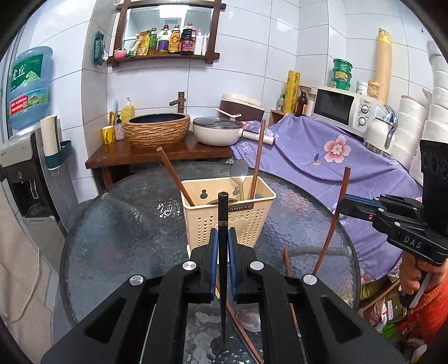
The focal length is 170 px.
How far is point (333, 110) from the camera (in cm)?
83.1
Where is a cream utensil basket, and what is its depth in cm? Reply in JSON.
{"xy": [248, 215], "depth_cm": 26.3}
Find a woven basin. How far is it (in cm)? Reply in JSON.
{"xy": [151, 130], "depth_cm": 73.6}
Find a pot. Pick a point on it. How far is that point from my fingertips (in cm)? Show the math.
Where the fingertips would meet: at (223, 233), depth ~ 13.1 cm
Pot: at (218, 132), depth ~ 82.9 cm
Forward = object depth - fingertip depth = 82.9 - 13.1 = 69.8 cm
Right of the fingertips ~ -2.6 cm
Down from the fingertips ~ -31.7 cm
Distance = sqrt(forward**2 + right**2 + down**2) = sqrt(69.8**2 + (-2.6)**2 + (-31.7)**2) = 76.7 cm
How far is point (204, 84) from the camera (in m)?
1.062
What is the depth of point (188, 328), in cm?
20.0
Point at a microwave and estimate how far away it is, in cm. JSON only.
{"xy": [349, 110], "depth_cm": 71.2}
